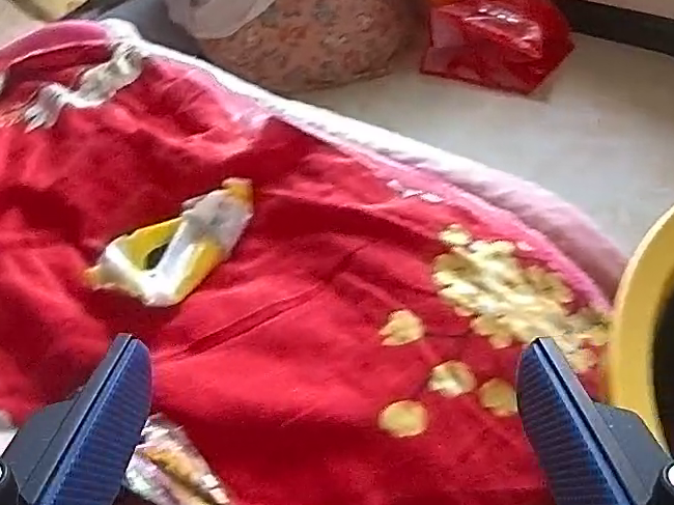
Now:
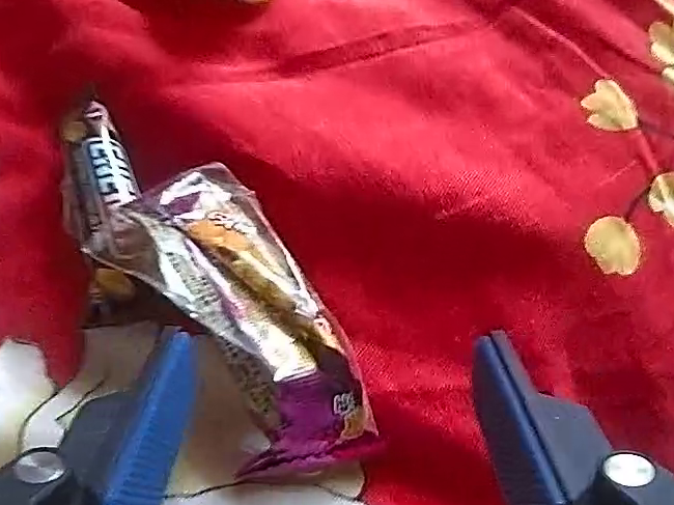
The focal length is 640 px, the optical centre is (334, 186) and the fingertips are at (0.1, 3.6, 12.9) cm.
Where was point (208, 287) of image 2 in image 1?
[156, 481]
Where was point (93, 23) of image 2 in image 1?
[71, 334]
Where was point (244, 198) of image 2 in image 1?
[174, 432]
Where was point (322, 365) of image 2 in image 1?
out of view
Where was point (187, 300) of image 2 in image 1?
[144, 490]
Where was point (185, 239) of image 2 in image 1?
[140, 457]
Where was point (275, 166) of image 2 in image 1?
[190, 411]
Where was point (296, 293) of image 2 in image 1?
[206, 479]
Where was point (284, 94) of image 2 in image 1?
[194, 366]
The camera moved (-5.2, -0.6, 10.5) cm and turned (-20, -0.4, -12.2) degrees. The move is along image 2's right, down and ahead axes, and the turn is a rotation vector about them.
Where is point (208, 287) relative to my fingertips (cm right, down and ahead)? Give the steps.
In image 1: (156, 481)
Lens distortion: too large to triangulate
Depth by eye ≈ 13.1 cm
Right of the camera = (x − centre x) × depth / focal length = (208 − 334) × 13.1 / 640 = -2.6 cm
Down from the camera = (y − centre y) × depth / focal length = (287 − 186) × 13.1 / 640 = 2.1 cm
From the fingertips = (right, down, depth) − fingertips = (-2.6, 2.1, 13.1) − (0.1, 3.6, 12.9) = (-2.7, -1.5, 0.2) cm
If I closed now, would that point be between the fingertips? maybe
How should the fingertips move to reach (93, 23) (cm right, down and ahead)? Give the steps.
In image 1: (71, 334)
Lens distortion: too large to triangulate
Depth by eye ≈ 19.5 cm
Right of the camera ≈ -7.9 cm
Down from the camera ≈ -5.4 cm
From the fingertips = (right, down, depth) − fingertips = (-7.9, -5.4, 19.5) − (0.1, 3.6, 12.9) = (-8.0, -9.0, 6.6) cm
If I closed now, would that point be between the fingertips? no
